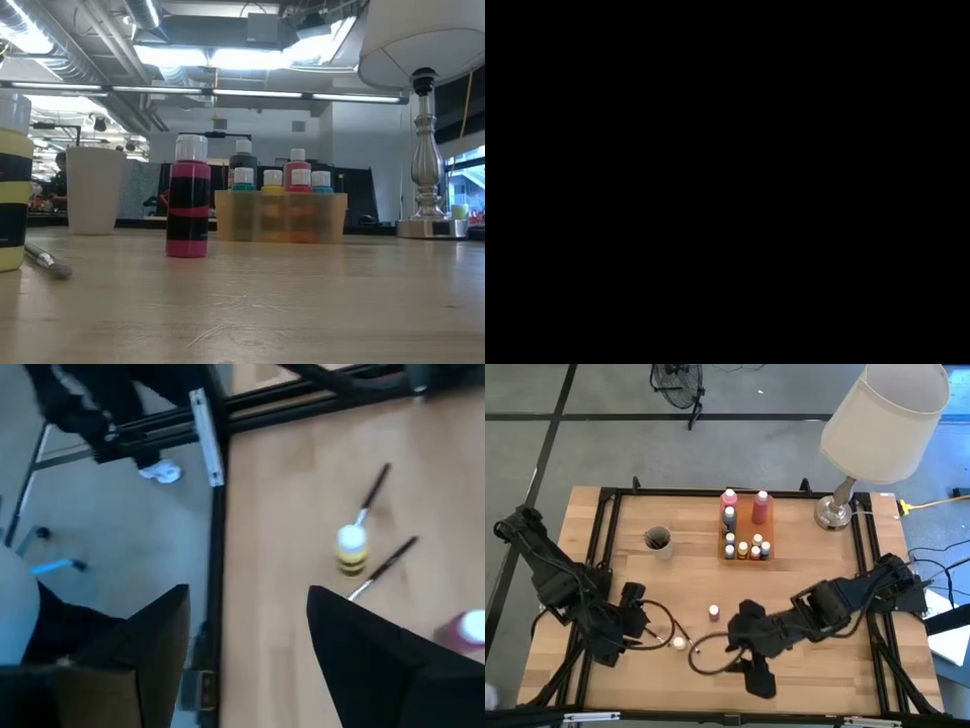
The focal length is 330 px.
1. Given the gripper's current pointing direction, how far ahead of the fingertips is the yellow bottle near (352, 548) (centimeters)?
22.3 centimetres.
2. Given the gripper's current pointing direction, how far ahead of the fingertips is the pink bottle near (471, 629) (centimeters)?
13.8 centimetres.
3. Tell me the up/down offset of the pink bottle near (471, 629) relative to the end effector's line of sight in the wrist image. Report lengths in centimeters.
That's 11.0 centimetres down, gripper frame.
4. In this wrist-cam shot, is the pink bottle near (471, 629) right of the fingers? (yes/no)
Yes
